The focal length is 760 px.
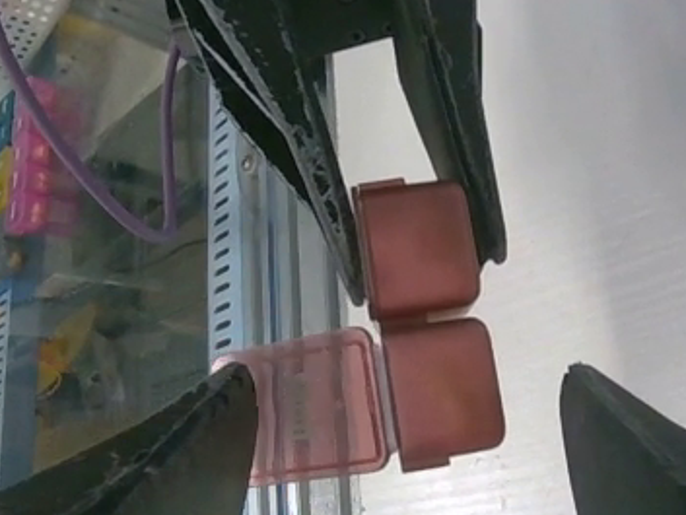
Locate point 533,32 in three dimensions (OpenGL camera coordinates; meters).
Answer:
(0.080, 0.094, -0.313)

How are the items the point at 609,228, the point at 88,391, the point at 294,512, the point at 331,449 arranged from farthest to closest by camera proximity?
the point at 88,391
the point at 294,512
the point at 609,228
the point at 331,449

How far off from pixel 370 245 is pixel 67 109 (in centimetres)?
62.4

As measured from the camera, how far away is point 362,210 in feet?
0.494

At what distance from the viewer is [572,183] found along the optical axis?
0.935 feet

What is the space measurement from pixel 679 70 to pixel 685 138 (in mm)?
26

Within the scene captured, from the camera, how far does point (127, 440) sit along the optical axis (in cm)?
10.4

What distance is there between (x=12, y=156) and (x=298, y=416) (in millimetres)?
649

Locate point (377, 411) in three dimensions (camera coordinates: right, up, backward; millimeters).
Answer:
(7, -29, -143)

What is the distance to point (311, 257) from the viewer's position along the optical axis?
1.319 feet

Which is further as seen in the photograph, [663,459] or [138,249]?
[138,249]

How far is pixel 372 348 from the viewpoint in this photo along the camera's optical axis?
0.146 meters

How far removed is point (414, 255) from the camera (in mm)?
147

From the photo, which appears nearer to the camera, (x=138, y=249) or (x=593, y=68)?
(x=593, y=68)

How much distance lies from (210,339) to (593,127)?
267 mm

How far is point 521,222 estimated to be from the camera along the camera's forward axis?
0.299 metres

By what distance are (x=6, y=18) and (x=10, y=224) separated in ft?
0.624

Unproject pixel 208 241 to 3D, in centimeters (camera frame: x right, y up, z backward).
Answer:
(-8.2, 0.9, -48.1)

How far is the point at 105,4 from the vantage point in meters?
0.683

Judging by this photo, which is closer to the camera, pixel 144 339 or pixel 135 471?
pixel 135 471

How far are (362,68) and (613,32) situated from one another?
0.144 meters

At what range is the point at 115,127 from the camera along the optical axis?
62.0cm

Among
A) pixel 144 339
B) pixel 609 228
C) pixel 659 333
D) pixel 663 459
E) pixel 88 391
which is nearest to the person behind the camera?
pixel 663 459
